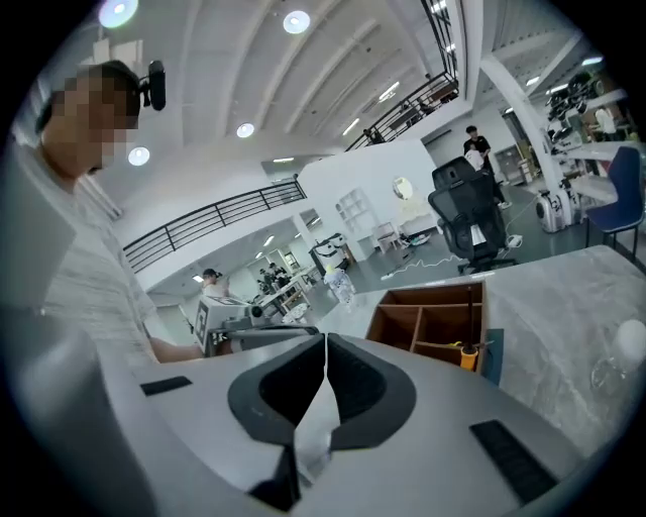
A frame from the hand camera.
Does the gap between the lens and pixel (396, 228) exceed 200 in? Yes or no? no
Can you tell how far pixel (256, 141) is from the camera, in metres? It's roughly 4.662 m from the lens.
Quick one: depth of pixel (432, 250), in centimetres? 243.0 cm, roughly.
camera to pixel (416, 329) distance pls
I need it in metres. 0.206 m, roughly.
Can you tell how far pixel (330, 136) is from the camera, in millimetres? 6550 mm.
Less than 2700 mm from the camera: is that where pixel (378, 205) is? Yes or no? no
